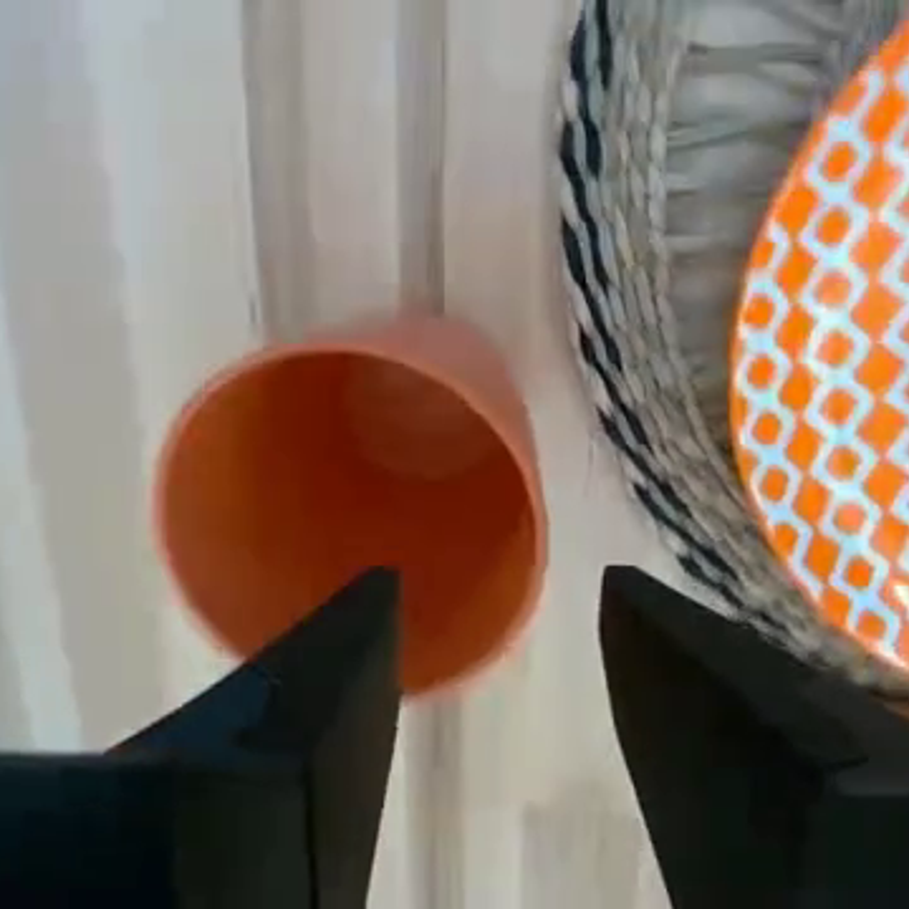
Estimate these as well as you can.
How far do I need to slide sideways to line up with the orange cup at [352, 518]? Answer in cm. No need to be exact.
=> Left 3cm.
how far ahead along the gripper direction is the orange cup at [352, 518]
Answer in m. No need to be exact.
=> Approx. 0.07m.
